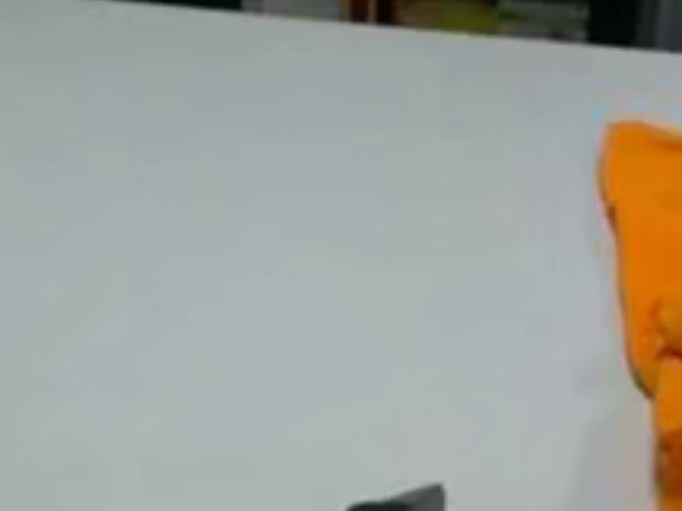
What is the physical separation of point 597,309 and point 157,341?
0.132m

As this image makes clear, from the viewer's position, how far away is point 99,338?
313mm

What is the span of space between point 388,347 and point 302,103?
20.5 cm

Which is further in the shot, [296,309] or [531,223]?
[531,223]

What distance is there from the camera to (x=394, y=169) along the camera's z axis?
423 mm

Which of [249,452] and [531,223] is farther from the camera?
[531,223]

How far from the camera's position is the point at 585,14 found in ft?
5.497

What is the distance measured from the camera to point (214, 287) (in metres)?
0.339

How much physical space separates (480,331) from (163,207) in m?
0.130

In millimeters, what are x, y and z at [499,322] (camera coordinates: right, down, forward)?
(49, 20, 319)

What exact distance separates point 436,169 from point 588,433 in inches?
6.90

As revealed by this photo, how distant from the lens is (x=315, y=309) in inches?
12.88

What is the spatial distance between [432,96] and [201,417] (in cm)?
25.7

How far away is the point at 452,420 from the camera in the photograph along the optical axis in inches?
10.82

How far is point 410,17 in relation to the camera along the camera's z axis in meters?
1.735

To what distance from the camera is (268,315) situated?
323mm

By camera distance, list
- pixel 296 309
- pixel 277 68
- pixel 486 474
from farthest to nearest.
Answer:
pixel 277 68 → pixel 296 309 → pixel 486 474

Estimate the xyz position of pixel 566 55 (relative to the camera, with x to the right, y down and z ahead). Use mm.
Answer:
(123, -110, 562)

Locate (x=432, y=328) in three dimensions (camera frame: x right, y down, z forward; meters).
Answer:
(0.028, 0.022, 0.315)

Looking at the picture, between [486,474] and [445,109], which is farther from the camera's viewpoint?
[445,109]

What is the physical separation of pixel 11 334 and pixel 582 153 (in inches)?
9.33

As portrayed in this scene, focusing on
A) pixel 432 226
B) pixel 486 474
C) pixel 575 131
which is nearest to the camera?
pixel 486 474

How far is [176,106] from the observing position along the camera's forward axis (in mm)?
477
